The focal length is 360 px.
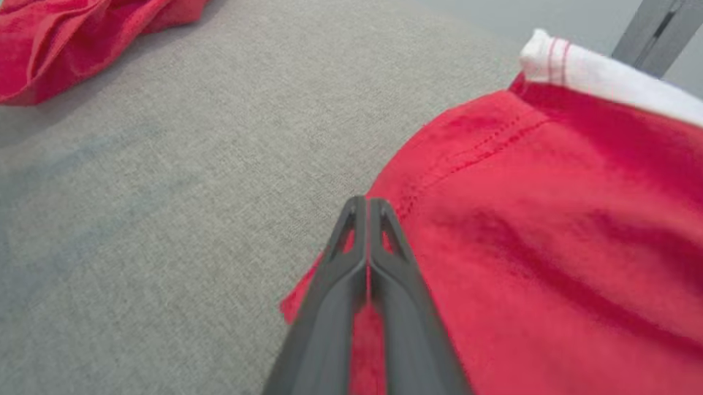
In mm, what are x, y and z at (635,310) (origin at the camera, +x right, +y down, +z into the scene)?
(77, 31, 97)

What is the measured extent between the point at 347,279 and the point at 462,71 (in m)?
0.23

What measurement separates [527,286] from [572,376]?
25mm

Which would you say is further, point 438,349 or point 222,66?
point 222,66

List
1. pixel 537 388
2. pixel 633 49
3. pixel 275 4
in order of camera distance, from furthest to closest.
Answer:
1. pixel 633 49
2. pixel 275 4
3. pixel 537 388

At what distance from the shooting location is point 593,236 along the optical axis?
3.91 inches

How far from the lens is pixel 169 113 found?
0.709 ft

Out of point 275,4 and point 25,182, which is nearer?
point 25,182

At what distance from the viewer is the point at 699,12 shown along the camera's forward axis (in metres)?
0.42

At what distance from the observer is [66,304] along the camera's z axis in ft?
0.49

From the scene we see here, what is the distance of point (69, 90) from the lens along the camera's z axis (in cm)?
23.0

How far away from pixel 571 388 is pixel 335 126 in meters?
0.16

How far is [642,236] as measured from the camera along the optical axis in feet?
0.32

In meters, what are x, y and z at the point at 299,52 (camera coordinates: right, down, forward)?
(-0.038, -0.108, 0.264)

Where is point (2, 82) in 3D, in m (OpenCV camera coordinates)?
(-0.206, -0.067, 0.203)

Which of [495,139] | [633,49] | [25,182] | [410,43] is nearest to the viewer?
[495,139]

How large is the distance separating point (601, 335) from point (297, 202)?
129mm

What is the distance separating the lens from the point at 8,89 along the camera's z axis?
0.20 m

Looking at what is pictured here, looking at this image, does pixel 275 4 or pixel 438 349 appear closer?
pixel 438 349

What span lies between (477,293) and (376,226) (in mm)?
39

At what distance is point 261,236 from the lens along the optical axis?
0.17m

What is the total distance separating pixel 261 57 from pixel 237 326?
193 millimetres

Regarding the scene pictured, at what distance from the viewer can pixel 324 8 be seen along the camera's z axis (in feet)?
1.06
